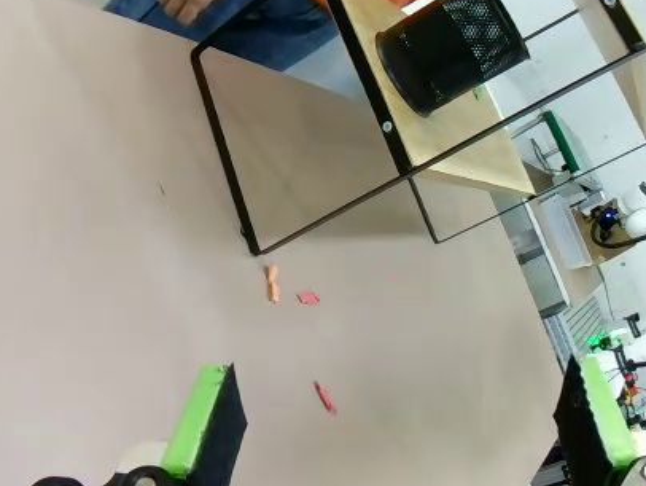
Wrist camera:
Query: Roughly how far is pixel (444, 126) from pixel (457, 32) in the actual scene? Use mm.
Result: Best guess: 109 millimeters.
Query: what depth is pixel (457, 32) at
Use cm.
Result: Its depth is about 40.5 centimeters.
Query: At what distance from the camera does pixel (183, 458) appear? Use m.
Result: I'd estimate 0.111 meters.
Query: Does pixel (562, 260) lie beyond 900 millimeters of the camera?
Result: yes
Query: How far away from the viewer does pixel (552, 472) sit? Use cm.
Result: It's 200.5 centimeters away.
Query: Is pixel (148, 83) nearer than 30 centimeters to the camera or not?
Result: no
